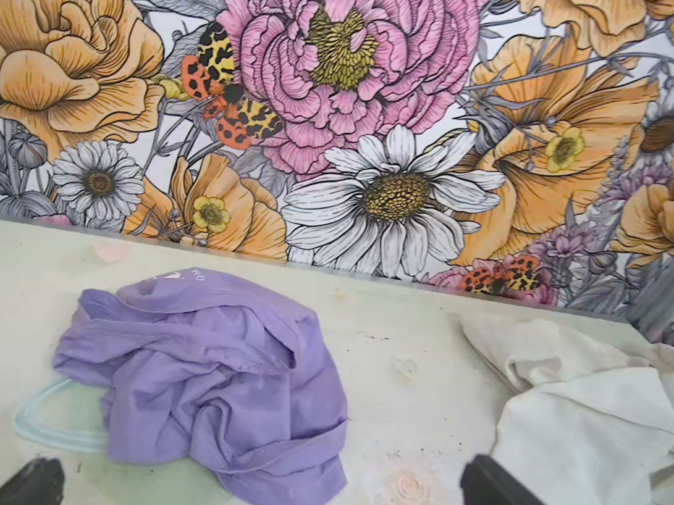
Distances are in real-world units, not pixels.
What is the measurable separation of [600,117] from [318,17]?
43.8cm

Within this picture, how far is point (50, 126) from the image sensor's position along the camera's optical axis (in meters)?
0.504

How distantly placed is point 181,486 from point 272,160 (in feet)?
1.340

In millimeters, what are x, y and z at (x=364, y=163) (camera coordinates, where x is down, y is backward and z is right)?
(-123, -633, 34)

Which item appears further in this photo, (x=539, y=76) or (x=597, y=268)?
(x=597, y=268)

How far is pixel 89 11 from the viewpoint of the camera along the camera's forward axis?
1.482 ft

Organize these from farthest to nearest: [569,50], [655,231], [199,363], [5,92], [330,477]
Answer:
[655,231], [569,50], [5,92], [330,477], [199,363]

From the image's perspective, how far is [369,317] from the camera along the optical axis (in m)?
0.620

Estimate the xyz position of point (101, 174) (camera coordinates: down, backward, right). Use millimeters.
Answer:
(-106, -552, -342)

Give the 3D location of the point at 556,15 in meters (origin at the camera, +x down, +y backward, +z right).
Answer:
(-0.284, -0.589, 0.272)

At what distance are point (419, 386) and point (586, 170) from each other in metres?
0.433

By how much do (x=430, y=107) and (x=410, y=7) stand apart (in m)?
0.127

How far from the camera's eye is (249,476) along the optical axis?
351 millimetres

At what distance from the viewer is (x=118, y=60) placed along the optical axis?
48.5 centimetres

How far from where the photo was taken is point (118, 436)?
318 millimetres

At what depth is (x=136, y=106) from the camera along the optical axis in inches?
20.38

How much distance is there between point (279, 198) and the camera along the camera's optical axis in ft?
2.075

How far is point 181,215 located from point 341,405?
36.7 cm

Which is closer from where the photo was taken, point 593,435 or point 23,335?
point 23,335

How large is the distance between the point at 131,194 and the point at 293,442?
416mm

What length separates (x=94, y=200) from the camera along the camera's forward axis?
1.868ft

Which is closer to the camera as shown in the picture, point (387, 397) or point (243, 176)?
point (387, 397)

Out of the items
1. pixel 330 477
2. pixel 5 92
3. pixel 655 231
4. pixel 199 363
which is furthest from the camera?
pixel 655 231
